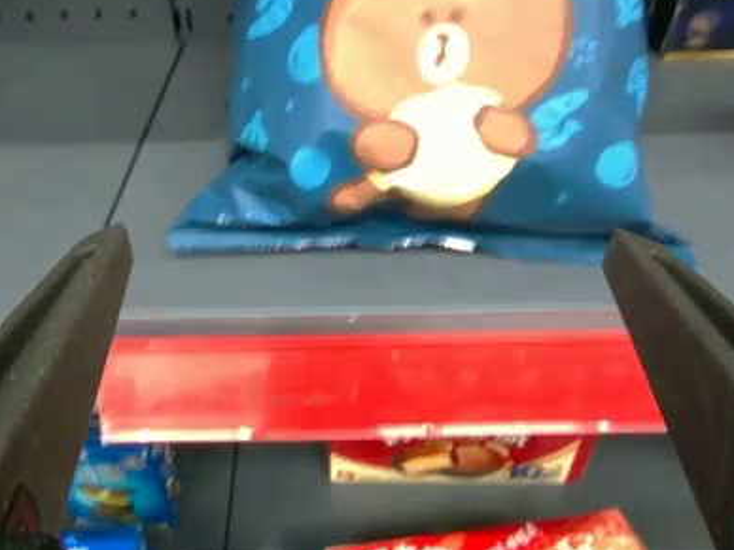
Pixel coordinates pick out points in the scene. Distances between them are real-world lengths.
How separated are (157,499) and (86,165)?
33.6 cm

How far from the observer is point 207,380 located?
0.216m

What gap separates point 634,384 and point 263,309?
0.438ft

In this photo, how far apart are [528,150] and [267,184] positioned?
0.300ft

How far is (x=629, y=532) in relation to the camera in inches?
18.23

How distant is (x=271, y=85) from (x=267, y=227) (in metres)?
0.052

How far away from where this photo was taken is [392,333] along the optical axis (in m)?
0.220

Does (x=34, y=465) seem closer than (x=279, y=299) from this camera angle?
Yes

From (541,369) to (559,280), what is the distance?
0.034 metres

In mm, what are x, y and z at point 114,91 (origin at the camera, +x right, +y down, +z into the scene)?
(-146, -106, 353)

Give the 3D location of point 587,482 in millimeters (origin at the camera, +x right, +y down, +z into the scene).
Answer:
(205, 194, 598)

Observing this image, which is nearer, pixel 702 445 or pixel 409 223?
pixel 702 445

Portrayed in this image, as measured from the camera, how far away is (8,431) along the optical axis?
0.074m

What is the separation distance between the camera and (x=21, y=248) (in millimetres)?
245

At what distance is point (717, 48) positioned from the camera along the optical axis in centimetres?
39.5

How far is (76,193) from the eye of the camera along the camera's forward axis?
275mm

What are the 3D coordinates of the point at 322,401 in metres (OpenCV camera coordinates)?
(-0.016, 0.045, 0.222)

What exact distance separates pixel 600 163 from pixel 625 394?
82 millimetres

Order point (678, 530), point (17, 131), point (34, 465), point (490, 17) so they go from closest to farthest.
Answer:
point (34, 465) < point (490, 17) < point (17, 131) < point (678, 530)

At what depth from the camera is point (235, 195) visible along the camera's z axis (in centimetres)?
23.3

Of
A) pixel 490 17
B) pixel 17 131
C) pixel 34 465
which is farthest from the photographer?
pixel 17 131

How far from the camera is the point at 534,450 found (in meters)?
0.570

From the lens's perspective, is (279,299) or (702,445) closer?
(702,445)
